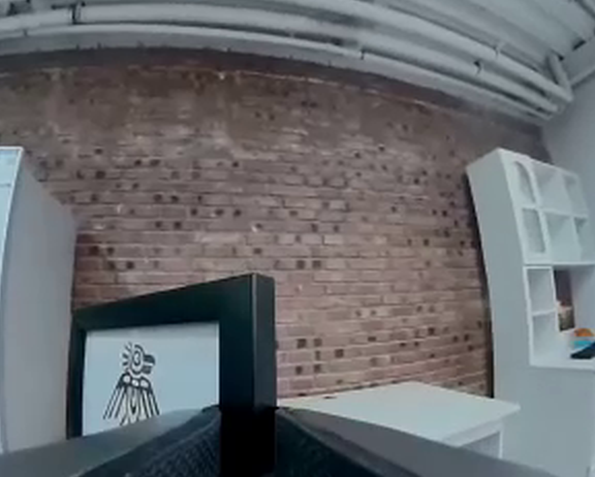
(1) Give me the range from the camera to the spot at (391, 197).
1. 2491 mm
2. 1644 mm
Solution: 2
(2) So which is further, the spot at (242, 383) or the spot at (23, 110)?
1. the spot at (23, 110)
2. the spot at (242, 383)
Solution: 1
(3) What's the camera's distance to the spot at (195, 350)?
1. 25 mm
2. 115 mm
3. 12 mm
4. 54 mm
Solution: 2
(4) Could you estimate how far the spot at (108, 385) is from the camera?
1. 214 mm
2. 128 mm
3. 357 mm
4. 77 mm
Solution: 2
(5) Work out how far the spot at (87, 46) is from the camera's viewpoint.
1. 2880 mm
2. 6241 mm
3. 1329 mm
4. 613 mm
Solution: 3
